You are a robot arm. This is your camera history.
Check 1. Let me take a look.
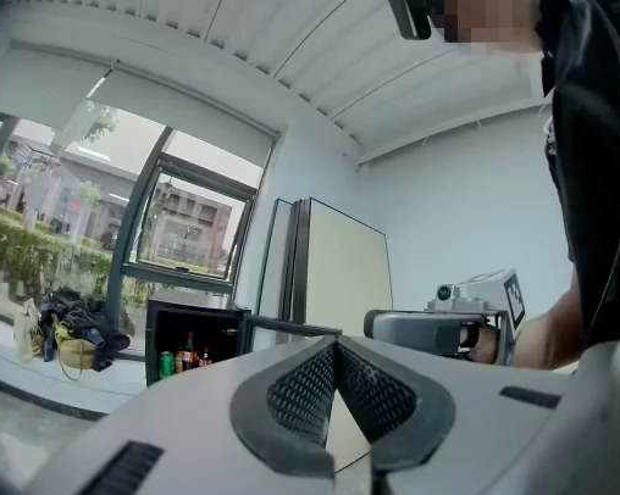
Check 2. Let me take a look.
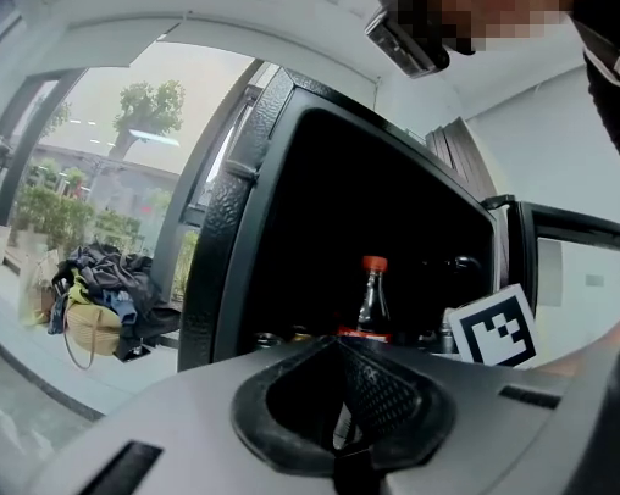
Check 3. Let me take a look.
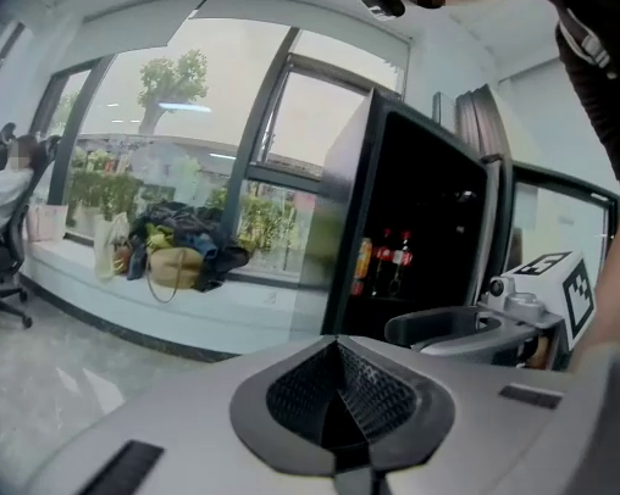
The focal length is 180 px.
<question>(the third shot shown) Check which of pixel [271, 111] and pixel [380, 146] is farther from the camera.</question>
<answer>pixel [271, 111]</answer>
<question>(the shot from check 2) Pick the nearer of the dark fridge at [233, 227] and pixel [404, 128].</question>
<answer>the dark fridge at [233, 227]</answer>
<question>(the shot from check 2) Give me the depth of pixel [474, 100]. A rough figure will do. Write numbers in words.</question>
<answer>one hundred eleven centimetres</answer>
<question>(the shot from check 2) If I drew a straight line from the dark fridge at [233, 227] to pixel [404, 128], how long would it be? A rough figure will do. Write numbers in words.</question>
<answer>one hundred twenty-two centimetres</answer>
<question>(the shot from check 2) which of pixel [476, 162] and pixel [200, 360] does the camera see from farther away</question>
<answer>pixel [476, 162]</answer>
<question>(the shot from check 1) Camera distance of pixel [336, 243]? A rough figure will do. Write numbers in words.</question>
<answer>one hundred twenty-three centimetres</answer>
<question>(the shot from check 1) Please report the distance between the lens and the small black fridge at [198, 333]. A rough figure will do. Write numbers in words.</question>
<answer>seventy-five centimetres</answer>
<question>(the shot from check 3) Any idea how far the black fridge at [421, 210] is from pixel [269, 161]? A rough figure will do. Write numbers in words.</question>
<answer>ninety-two centimetres</answer>
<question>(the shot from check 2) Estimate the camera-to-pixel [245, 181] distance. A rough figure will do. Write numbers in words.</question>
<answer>ten centimetres</answer>
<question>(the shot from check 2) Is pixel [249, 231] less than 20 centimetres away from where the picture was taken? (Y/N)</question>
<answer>Y</answer>
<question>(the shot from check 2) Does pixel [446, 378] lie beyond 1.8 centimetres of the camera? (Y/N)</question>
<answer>Y</answer>
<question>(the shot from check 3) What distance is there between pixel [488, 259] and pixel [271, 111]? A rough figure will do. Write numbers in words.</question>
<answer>one hundred twenty-eight centimetres</answer>
